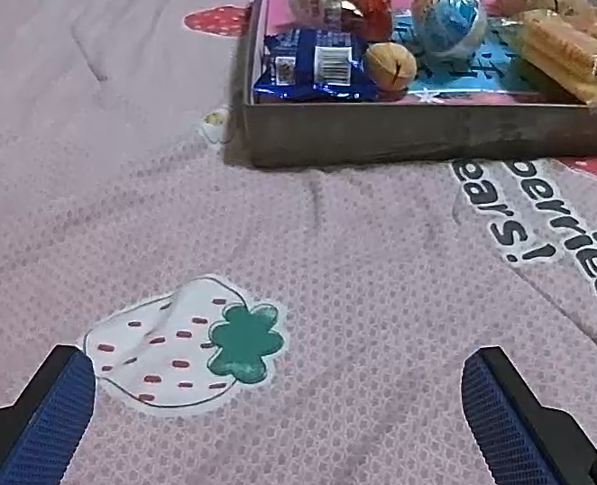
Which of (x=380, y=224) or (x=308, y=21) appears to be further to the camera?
(x=308, y=21)

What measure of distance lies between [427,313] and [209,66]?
232 millimetres

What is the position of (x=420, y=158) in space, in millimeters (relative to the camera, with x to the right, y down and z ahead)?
(67, -45, 296)

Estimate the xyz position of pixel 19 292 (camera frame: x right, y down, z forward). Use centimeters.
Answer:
(-11.9, 2.3, 21.7)

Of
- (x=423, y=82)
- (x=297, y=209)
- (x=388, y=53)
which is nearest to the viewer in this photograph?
(x=297, y=209)

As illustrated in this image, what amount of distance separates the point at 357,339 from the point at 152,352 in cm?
7.6

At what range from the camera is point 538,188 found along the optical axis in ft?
0.896

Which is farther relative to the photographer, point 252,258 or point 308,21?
point 308,21

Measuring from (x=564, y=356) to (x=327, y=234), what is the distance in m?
0.116

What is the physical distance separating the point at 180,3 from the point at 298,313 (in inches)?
12.96

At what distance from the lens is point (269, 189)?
27.6cm

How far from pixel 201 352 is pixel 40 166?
0.154m

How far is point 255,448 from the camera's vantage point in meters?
0.173

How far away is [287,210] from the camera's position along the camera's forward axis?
10.40 inches

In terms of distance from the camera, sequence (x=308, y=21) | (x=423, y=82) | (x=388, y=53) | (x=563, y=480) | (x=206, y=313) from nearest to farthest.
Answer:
(x=563, y=480) → (x=206, y=313) → (x=388, y=53) → (x=423, y=82) → (x=308, y=21)

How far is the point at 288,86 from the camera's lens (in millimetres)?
319

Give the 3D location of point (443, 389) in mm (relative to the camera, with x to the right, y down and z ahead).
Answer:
(51, 52, 188)

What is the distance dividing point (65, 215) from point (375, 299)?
149 mm

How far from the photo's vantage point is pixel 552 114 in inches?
10.85

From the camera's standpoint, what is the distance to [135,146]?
292 millimetres

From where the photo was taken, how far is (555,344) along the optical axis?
19.7 centimetres

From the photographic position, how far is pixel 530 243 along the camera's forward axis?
0.242 meters

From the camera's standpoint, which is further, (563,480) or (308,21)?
(308,21)
